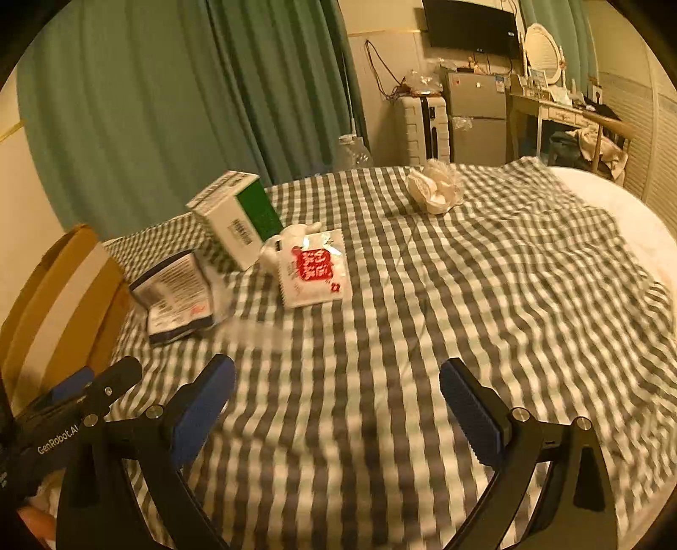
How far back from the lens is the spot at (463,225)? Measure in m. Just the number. 0.266
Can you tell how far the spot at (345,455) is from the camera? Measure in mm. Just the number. 140
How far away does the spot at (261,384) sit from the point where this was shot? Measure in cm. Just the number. 18.9
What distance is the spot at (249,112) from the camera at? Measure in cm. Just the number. 156.3
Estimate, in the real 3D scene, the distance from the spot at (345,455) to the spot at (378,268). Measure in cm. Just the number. 16.6
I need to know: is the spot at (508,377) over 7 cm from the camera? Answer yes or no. yes
